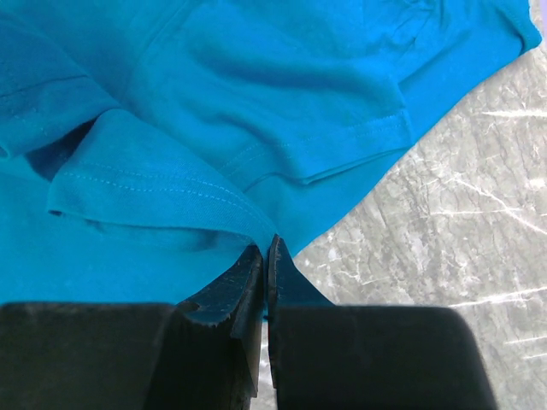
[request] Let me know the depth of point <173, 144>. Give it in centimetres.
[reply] 14.1 cm.
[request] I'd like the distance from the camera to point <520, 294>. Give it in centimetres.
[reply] 27.6 cm.
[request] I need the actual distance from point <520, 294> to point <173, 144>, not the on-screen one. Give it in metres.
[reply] 0.297 m.
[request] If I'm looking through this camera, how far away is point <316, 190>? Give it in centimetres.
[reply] 22.1 cm.
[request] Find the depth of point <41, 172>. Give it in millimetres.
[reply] 142 mm.
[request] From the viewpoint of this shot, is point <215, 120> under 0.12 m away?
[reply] No.
